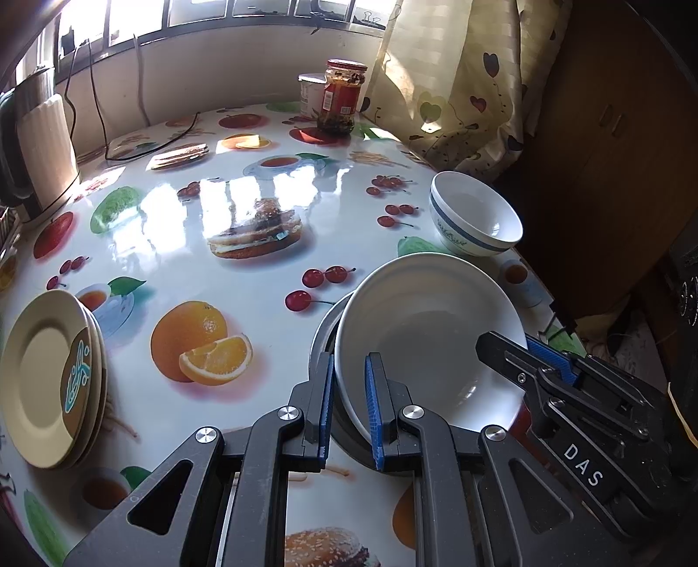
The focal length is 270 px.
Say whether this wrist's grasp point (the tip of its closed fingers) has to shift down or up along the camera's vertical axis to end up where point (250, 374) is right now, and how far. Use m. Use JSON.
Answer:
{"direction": "down", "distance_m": 0.021}

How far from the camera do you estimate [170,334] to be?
6.58 inches

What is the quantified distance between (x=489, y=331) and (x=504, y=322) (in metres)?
0.02

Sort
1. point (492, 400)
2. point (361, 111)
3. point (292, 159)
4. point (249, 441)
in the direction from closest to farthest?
1. point (249, 441)
2. point (492, 400)
3. point (292, 159)
4. point (361, 111)

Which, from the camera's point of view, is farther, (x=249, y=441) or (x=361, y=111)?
(x=361, y=111)

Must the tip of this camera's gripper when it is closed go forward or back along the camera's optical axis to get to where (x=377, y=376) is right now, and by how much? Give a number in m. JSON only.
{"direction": "back", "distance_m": 0.032}

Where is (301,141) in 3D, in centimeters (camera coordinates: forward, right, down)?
(36.6, -7.1, -23.5)

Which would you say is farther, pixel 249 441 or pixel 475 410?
pixel 475 410

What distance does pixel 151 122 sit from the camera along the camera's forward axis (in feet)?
1.25

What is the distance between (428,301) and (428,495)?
0.12m

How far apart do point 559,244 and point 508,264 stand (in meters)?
0.71

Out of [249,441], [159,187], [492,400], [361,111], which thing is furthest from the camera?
[361,111]

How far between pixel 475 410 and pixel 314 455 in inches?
4.32

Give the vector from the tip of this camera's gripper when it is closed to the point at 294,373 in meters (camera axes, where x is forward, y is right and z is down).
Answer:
(0.044, -0.035, 0.020)

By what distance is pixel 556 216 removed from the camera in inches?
27.50

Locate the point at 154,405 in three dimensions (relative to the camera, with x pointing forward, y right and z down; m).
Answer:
(0.136, -0.131, 0.077)

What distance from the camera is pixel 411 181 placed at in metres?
0.35

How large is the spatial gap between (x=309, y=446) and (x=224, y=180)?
0.31 m

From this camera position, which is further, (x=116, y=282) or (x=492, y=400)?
(x=116, y=282)

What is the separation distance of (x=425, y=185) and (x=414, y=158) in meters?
0.09

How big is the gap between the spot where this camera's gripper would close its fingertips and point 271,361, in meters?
0.07

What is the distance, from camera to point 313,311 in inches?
8.05

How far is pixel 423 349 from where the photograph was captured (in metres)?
0.15

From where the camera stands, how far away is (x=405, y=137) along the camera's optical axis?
54.3 cm

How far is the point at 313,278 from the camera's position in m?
0.22

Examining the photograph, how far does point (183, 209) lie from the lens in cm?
23.9

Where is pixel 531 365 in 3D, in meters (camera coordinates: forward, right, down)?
(0.107, 0.092, 0.036)
